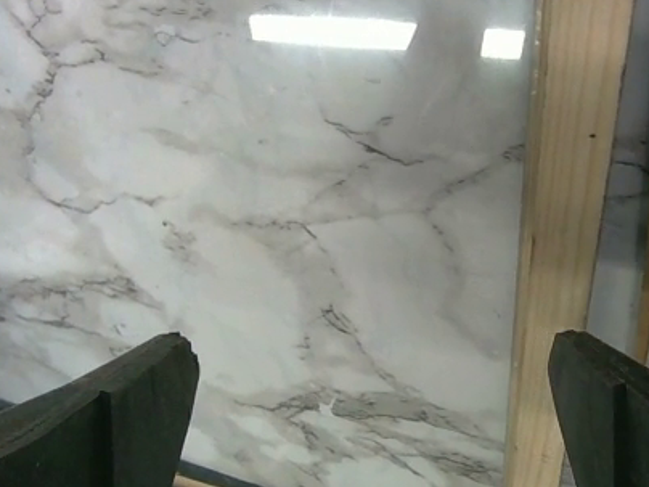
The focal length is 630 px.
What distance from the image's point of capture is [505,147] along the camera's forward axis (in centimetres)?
15.4

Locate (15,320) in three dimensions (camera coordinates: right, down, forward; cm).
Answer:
(-14.2, 3.6, 30.7)

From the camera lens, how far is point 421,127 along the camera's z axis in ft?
0.530

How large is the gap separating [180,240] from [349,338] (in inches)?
2.66

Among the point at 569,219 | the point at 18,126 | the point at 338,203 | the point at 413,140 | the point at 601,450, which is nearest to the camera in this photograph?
the point at 601,450

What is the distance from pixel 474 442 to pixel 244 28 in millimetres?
158

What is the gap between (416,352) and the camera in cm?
20.9

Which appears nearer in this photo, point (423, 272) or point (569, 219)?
point (569, 219)

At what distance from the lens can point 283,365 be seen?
243mm

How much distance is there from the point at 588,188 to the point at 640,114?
2.2 cm

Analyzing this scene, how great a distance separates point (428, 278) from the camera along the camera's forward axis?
0.620 ft

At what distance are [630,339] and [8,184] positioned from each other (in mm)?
223

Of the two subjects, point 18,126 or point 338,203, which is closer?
point 338,203

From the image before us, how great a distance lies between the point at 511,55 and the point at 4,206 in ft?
0.670

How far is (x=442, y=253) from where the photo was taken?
0.181 metres

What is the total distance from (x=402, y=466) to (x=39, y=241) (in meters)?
0.169

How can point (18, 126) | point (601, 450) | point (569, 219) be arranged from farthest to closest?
point (18, 126) → point (569, 219) → point (601, 450)

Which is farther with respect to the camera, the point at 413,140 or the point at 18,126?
the point at 18,126

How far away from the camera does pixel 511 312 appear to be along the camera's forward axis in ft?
0.599

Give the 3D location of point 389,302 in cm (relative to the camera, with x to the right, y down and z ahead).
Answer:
(2.1, 1.9, 20.1)

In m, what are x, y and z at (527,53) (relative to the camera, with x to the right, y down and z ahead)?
(0.046, -0.043, 0.140)

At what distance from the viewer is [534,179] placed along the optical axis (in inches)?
5.63

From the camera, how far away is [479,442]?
8.72 inches
